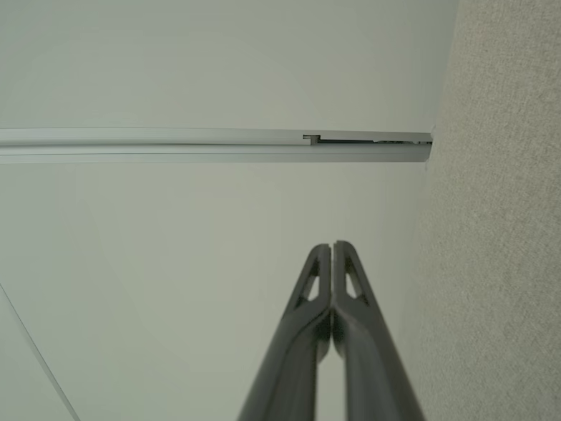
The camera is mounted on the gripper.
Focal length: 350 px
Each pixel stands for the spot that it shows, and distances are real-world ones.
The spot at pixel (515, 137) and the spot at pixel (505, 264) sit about 0.085 m from each other.
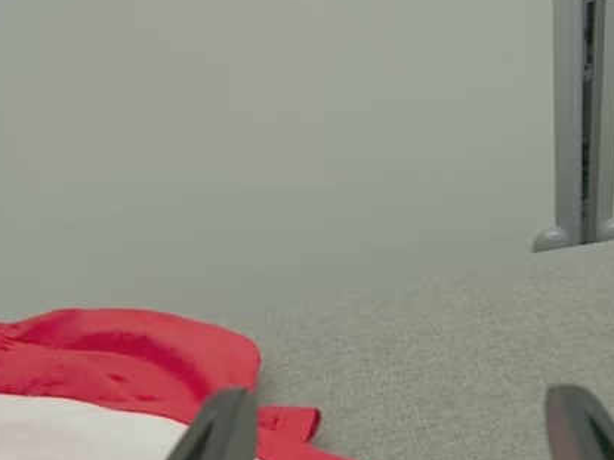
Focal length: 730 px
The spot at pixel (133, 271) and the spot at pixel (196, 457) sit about 0.727 m from each other.
